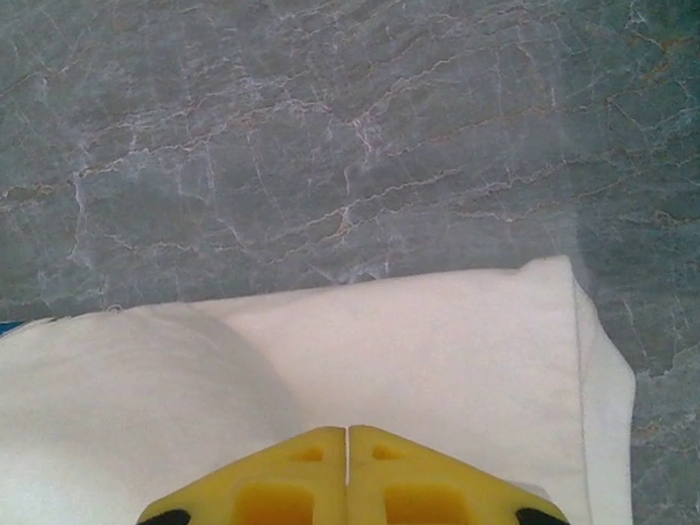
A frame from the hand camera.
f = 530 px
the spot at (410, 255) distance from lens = 0.25 m
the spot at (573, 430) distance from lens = 0.18 m
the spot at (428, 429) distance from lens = 0.18 m
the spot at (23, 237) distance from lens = 0.27 m
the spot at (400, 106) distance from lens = 0.26 m
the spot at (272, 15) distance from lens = 0.27 m
